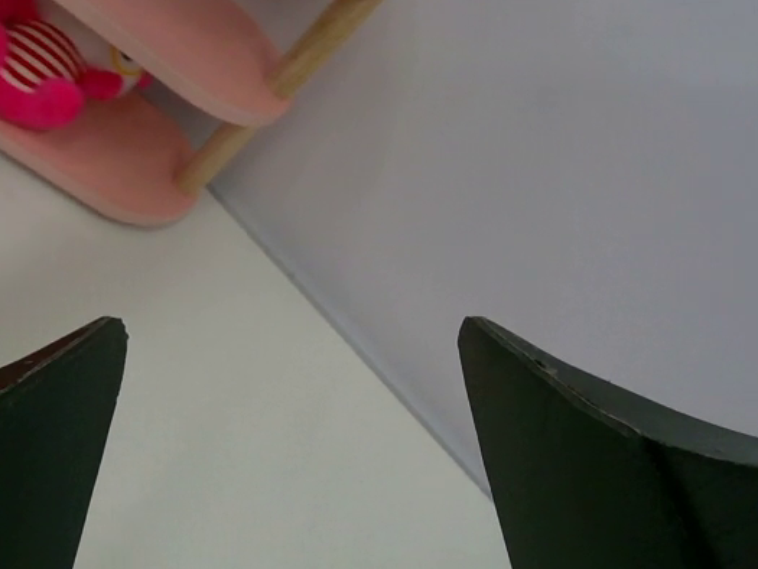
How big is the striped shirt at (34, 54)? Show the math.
Real size ~ 6.1 cm
Edge pixels: (5, 62), (72, 45)
Size in the image = sqrt((72 - 5)**2 + (62 - 45)**2) = 69 px
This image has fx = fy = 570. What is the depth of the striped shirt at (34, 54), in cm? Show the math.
Distance = focal length * real size / size in the image = 570 * 6.1 / 69 = 50.4 cm
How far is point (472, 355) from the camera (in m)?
0.14
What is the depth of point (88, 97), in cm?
54.8
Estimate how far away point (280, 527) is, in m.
0.51
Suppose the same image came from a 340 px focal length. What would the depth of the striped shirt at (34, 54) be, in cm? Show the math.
Distance = focal length * real size / size in the image = 340 * 6.1 / 69 = 30.1 cm
